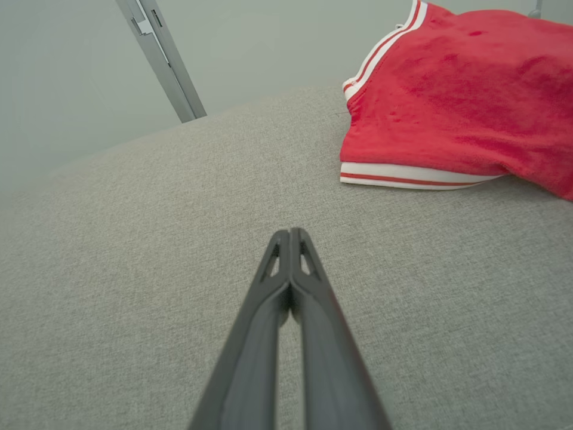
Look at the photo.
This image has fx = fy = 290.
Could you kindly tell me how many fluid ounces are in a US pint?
There are 16 US fluid ounces in one US pint.
The surface at x=538, y=129: how much farther than the surface at x=477, y=357? Tell me briefly.
Approximately 2.9 cm.
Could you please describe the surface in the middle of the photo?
A plain grey, fabric-like surface
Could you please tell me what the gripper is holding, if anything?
The gripper's fingers are closed together and it isn't holding anything.
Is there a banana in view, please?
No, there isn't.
